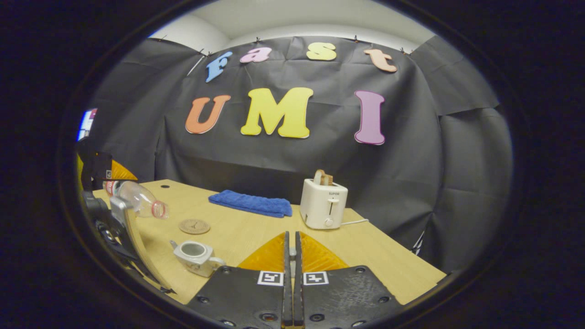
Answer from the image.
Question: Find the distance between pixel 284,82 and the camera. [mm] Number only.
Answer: 671

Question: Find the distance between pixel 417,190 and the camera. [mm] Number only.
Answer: 556

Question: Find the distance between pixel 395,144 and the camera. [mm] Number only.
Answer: 580

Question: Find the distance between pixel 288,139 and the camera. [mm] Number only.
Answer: 698

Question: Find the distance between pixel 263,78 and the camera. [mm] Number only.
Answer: 690

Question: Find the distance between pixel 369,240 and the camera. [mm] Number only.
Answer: 394

